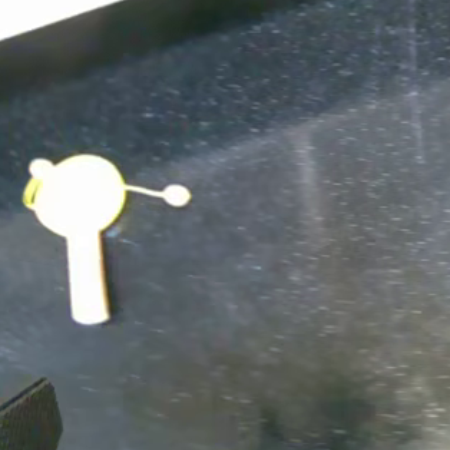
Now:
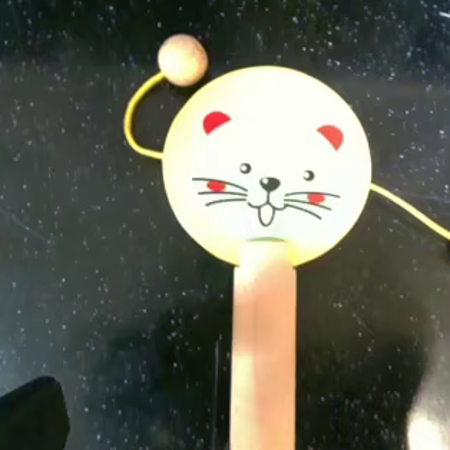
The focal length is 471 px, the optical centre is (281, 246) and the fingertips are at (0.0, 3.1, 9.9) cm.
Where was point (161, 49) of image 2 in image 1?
[31, 166]
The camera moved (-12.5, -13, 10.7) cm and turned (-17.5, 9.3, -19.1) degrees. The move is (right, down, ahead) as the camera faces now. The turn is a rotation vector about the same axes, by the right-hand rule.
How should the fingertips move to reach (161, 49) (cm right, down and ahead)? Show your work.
In image 1: (31, 166)
Lens distortion: small
Without the rotation = (31, 166) rotated by (17.5, -9.3, 19.1) degrees = (-44, -132)
Shift in x = -44 − 161 = -205 px
Pixels from centre = -44 − 281 = -325 px
Depth = (focal length × move right − pixels from centre × move ahead) / shift = (471 × (-12.5) − (-325) × 10.7) / (-205) = (-5887.5 − (-3477.5)) / (-205) = -2410 / (-205) = 11.8 cm
Right of the camera = (x − centre x) × depth / focal length = (161 − 281) × 11.8 / 471 = -3.0 cm
Down from the camera = (y − centre y) × depth / focal length = (49 − 246) × 11.8 / 471 = -4.9 cm
Offset = (right, down, depth) − fingertips = (-3.0, -4.9, 11.8) − (0.0, 3.1, 9.9) = (-3.0, -8.0, 1.9) cm
Would closing now pinch that exact spot? no
